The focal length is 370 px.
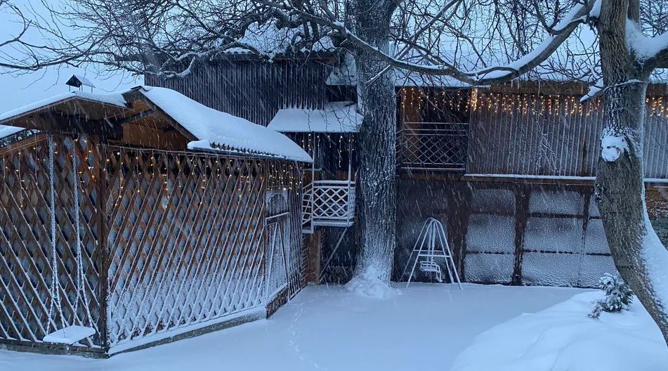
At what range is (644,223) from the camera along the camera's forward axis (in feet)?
8.31

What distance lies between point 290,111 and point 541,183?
482cm

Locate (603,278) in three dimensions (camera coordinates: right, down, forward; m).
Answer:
(2.78, 0.96, 3.92)

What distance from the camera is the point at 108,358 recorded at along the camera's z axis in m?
3.51

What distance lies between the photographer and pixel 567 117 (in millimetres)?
6844

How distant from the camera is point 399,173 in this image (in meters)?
7.01

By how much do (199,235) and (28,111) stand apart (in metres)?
1.99

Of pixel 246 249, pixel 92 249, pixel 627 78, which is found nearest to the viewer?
pixel 627 78

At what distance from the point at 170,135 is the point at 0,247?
1.98 meters

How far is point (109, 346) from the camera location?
3.52m

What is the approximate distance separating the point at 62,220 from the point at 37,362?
4.30 ft

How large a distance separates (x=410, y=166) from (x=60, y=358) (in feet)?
18.5

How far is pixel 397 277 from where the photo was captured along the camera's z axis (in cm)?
729

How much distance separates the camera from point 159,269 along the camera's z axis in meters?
3.94

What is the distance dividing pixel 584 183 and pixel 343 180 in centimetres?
436

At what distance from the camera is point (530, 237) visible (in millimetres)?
7214

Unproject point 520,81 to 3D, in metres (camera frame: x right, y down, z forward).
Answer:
(3.23, -1.80, 6.52)

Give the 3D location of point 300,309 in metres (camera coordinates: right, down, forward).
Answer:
(-0.49, 1.80, 5.43)

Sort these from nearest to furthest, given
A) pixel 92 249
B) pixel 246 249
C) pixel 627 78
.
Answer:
pixel 627 78 < pixel 92 249 < pixel 246 249

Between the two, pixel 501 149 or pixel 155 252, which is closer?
pixel 155 252

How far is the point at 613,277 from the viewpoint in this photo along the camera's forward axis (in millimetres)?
3864

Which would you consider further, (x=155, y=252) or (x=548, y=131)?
(x=548, y=131)

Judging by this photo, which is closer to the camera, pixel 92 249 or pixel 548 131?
pixel 92 249
